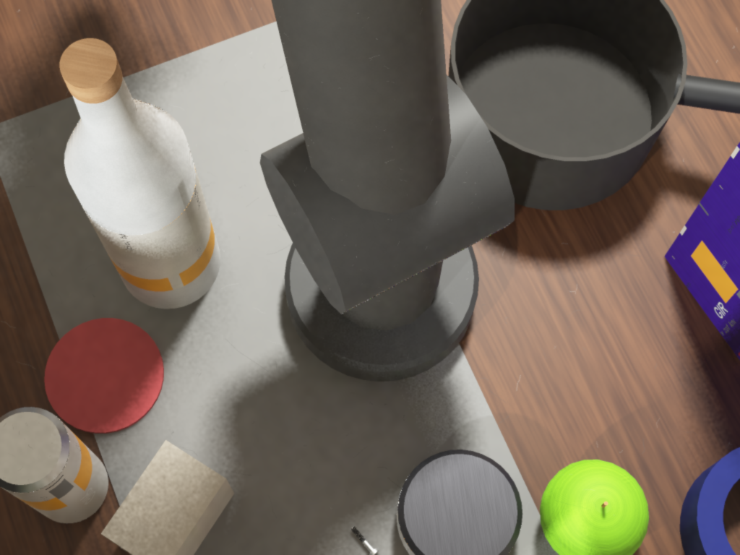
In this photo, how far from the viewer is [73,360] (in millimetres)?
910

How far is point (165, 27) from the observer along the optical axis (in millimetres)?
1010

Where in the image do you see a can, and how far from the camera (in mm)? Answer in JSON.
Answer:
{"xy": [459, 506], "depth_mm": 846}

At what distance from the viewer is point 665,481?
0.890 m

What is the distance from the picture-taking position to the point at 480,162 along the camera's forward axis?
2.343ft

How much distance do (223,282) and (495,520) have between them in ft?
0.879

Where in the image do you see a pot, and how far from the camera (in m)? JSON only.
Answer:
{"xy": [576, 89], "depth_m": 0.989}

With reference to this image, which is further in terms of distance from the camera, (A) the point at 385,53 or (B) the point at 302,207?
(B) the point at 302,207

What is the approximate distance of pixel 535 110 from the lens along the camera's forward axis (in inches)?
38.71

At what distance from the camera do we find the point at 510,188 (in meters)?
0.727

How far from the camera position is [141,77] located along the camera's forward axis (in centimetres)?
99.2

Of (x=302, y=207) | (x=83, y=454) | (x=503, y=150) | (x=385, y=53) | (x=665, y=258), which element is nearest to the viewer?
(x=385, y=53)

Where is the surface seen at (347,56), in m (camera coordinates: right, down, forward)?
(-0.010, -0.104, 0.589)

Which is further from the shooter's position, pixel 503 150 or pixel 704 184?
pixel 704 184

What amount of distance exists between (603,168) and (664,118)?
0.178ft

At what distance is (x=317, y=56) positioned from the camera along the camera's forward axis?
59.5 cm

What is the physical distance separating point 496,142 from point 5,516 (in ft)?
1.427

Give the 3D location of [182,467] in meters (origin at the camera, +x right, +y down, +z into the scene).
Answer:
(-0.125, 0.126, 0.831)

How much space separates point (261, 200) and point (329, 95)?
0.346 meters
